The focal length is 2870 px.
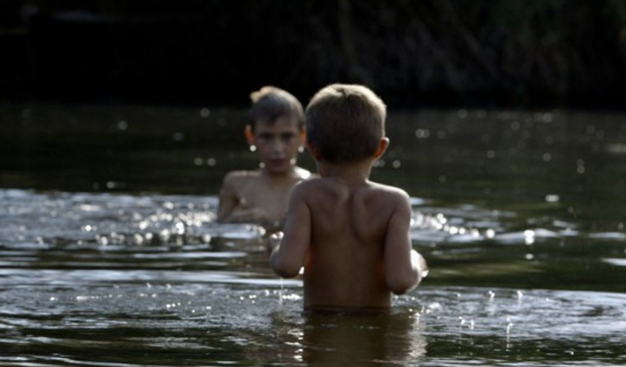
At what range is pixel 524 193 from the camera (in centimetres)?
2258

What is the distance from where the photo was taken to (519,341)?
444 inches

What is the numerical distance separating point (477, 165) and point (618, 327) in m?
15.5

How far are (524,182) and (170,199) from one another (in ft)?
14.5

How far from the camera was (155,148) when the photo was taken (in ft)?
98.2

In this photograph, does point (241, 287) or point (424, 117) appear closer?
point (241, 287)

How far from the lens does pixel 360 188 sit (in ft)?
38.3

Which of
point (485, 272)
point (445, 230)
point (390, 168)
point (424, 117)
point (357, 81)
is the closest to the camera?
point (485, 272)

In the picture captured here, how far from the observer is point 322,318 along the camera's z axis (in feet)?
38.8

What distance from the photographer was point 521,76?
5295cm

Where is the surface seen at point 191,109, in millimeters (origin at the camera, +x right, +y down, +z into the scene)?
(-1858, -1138, 43953)

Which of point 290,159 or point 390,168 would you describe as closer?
point 290,159

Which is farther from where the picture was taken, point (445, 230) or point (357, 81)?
point (357, 81)

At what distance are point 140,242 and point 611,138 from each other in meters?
18.5

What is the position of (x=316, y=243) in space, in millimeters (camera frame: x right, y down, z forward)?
(14, 248, 11793)

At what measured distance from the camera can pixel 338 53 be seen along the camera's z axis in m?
50.9

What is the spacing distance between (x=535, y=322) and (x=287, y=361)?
2.16m

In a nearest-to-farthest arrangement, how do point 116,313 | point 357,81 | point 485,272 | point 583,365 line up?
1. point 583,365
2. point 116,313
3. point 485,272
4. point 357,81

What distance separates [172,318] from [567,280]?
10.4 feet

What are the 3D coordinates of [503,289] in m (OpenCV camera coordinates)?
(0.93, 0.52, 14.03)

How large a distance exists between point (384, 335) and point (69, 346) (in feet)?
4.38

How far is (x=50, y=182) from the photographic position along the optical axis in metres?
23.0

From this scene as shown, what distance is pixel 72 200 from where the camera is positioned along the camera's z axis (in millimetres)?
20670
